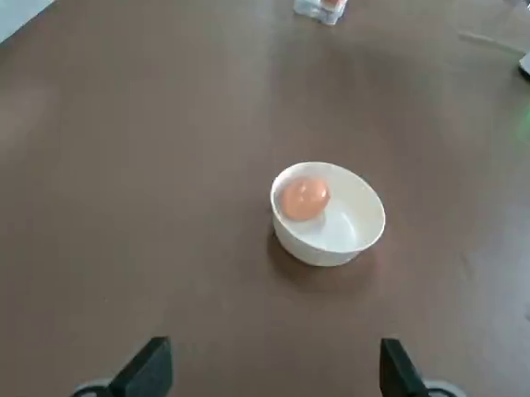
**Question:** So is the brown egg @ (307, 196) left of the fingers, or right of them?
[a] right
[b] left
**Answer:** a

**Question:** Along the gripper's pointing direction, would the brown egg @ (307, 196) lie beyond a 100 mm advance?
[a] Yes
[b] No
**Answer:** a

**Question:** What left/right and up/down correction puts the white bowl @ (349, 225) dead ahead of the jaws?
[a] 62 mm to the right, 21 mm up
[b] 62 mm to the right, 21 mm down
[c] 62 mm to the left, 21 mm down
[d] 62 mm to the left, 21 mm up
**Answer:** a

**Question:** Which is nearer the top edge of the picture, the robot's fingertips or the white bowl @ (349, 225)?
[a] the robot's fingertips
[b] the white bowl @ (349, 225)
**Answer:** b

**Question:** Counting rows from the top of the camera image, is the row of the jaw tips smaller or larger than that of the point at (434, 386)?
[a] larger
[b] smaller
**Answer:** b

